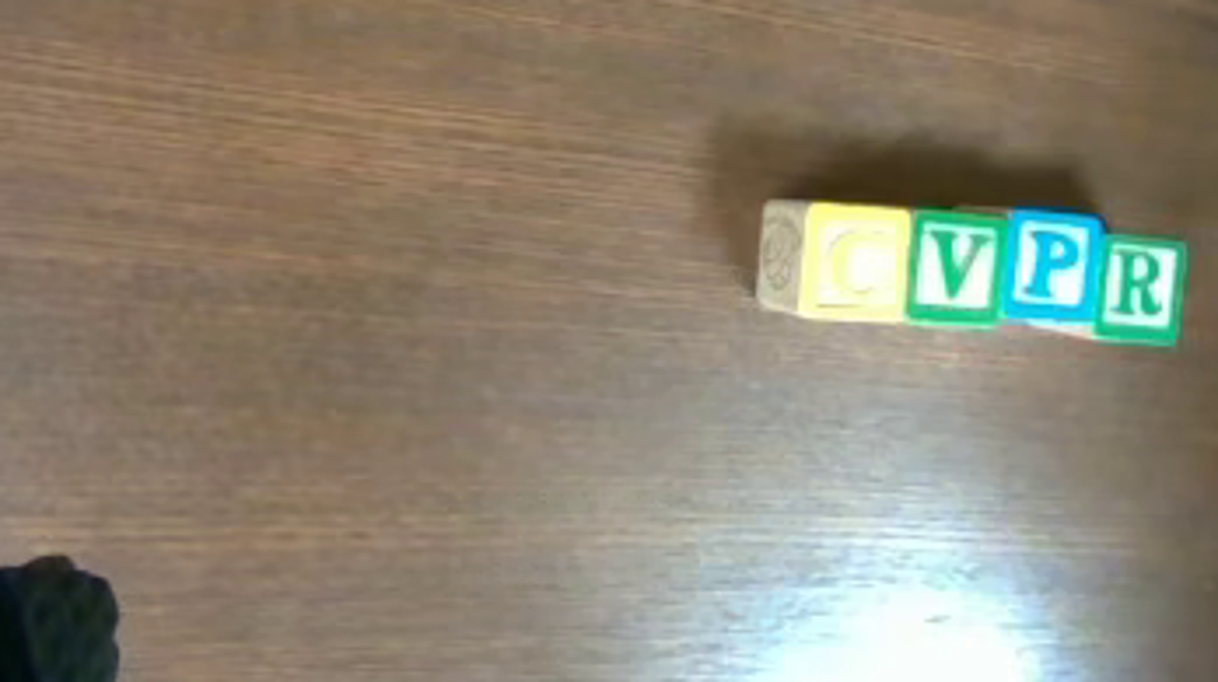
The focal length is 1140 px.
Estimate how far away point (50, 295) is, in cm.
26.6
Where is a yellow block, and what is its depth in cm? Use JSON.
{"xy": [855, 232], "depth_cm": 29.7}
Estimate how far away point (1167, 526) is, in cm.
36.9
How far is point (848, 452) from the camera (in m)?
0.332
